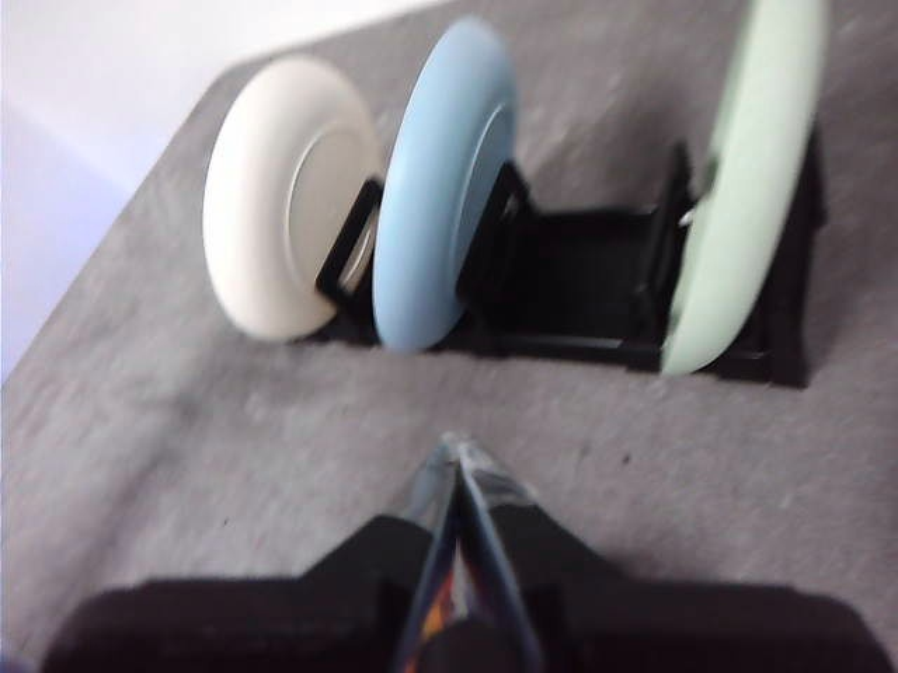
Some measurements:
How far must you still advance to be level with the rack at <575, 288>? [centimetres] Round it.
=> roughly 29 cm
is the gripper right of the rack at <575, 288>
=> nope
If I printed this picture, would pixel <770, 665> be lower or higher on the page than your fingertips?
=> lower
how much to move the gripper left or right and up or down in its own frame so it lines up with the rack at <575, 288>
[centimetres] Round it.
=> 8 cm to the right, then 5 cm down
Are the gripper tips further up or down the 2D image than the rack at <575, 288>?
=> down
